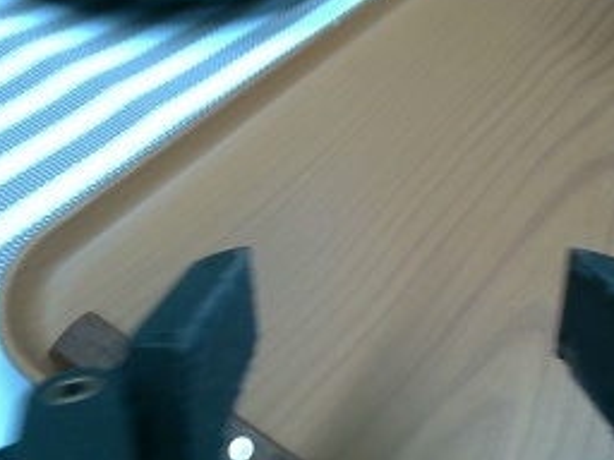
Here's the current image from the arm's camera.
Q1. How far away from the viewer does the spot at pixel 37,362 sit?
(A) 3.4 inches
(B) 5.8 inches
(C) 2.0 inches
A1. B

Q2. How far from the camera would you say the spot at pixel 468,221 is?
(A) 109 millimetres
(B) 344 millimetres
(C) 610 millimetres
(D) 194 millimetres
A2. D

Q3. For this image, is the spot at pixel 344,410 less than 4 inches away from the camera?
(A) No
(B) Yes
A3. A

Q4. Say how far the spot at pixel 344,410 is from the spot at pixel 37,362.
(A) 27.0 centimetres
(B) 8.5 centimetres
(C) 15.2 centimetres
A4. B

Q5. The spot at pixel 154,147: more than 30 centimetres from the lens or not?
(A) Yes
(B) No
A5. B

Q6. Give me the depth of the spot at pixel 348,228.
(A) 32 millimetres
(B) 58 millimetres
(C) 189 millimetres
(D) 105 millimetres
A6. C

